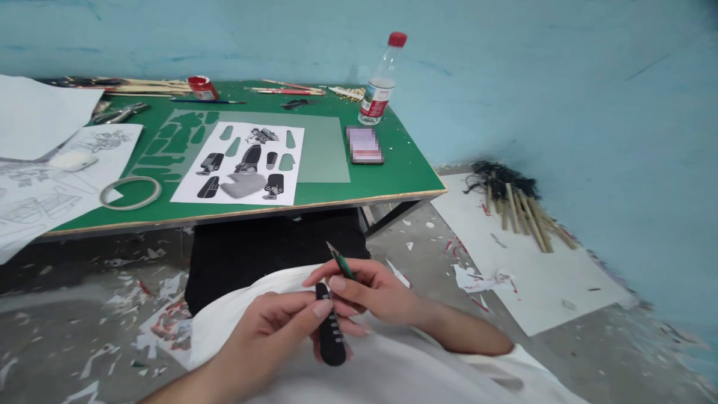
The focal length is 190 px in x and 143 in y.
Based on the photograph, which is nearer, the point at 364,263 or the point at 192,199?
the point at 364,263

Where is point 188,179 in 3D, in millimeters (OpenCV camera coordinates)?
(-324, -56, 323)

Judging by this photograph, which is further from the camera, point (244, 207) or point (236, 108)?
point (236, 108)

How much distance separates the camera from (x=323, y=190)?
0.374 metres

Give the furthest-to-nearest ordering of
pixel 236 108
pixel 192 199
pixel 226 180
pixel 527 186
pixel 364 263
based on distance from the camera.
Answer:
pixel 527 186, pixel 236 108, pixel 226 180, pixel 192 199, pixel 364 263

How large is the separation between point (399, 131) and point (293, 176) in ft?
1.148

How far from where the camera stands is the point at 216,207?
0.311 meters

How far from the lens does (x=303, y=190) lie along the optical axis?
1.189 feet

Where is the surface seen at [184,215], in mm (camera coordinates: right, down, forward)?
(-304, 30, 298)

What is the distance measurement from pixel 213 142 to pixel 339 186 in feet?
1.025

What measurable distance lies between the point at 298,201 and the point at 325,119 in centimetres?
34.0

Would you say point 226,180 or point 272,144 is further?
point 272,144

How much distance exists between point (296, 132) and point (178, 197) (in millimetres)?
313

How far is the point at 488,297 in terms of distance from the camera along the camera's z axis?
3.568 ft

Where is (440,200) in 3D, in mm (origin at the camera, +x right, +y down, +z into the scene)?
(542, -12, 1352)

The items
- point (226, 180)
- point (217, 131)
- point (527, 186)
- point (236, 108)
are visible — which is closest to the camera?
point (226, 180)

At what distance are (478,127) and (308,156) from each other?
131.2 cm

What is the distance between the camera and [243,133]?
414 mm

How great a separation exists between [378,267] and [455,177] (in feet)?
5.034

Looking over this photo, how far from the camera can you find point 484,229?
4.351 feet

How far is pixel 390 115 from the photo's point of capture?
569 millimetres

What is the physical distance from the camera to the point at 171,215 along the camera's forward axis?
0.293 meters

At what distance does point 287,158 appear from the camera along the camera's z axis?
0.400 m
